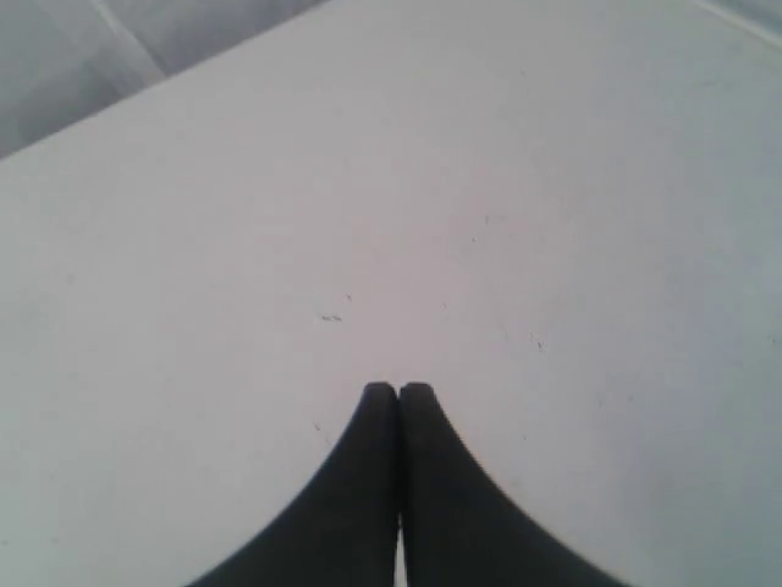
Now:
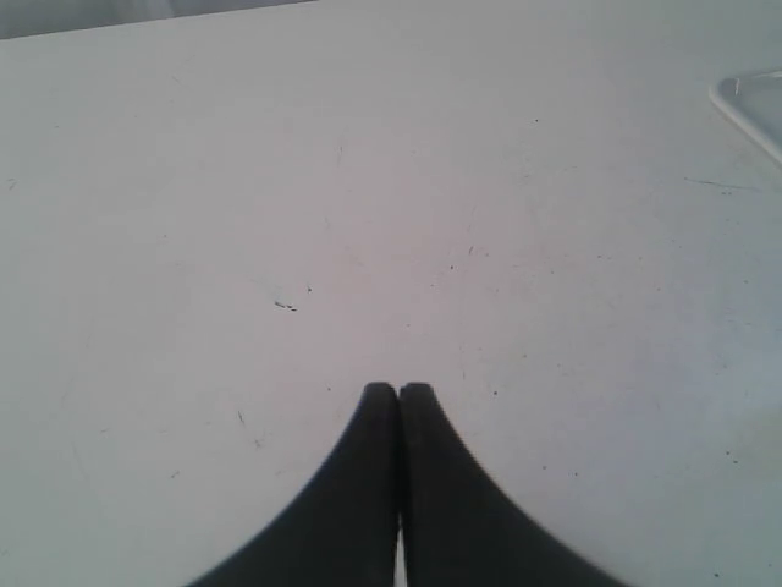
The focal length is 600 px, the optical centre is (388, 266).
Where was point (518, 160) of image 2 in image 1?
[507, 106]
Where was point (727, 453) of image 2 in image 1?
[767, 338]
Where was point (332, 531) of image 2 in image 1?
on the gripper
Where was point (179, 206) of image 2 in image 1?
[209, 248]
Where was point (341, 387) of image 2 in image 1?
[393, 374]
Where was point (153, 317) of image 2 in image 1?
[214, 357]
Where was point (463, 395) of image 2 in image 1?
[505, 352]
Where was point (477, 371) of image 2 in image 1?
[512, 325]
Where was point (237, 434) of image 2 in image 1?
[313, 442]
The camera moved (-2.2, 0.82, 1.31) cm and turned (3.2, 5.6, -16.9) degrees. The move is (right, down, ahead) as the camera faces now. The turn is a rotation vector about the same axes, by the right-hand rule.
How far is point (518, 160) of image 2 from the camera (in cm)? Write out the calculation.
Same point in image 1: (507, 106)
Lens distortion: small
With the camera's turn undone = (507, 106) rotated by (-3.2, -5.6, 16.9) degrees = (482, 175)
Shift in x = 482 - 518 = -36 px
Pixels from centre = 482 - 388 = 94 px
Depth = (focal length · move right - pixels from centre · move ahead) / shift = (600 · (-2.2) - 94 · 1.31) / (-36) = (-1320 - 123.14) / (-36) = -1443.14 / (-36) = 40.1 cm
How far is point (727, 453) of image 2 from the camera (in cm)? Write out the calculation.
Same point in image 1: (767, 338)
Lens distortion: small
With the camera's turn undone = (767, 338) rotated by (-3.2, -5.6, 16.9) degrees = (655, 462)
Shift in x = 655 - 727 = -72 px
Pixels from centre = 655 - 388 = 267 px
Depth = (focal length · move right - pixels from centre · move ahead) / shift = (600 · (-2.2) - 267 · 1.31) / (-72) = (-1320 - 349.77) / (-72) = -1669.77 / (-72) = 23.2 cm
